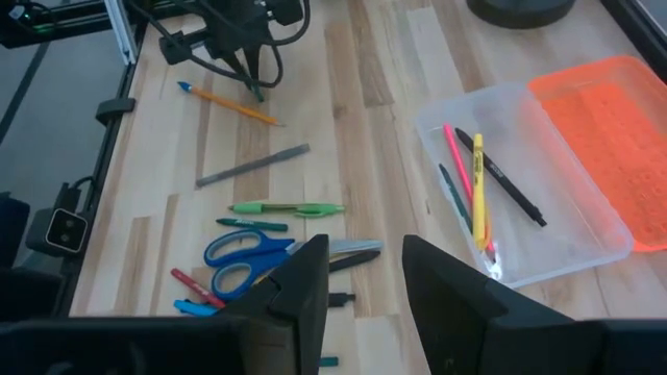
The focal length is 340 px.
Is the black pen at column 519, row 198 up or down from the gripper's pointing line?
down
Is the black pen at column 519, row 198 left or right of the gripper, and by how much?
183 mm right
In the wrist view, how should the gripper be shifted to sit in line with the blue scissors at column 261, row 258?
89 mm left, then 141 mm down
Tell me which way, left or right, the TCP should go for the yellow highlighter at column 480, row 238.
right
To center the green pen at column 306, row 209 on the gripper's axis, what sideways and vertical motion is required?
42 mm left, then 101 mm down
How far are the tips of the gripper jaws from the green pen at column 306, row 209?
about 281 mm
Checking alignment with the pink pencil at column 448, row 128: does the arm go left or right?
right
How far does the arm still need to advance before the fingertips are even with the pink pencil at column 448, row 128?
about 314 mm
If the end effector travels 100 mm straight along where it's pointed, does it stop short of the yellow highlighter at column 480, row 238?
yes
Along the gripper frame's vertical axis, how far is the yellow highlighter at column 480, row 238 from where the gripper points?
104 mm down
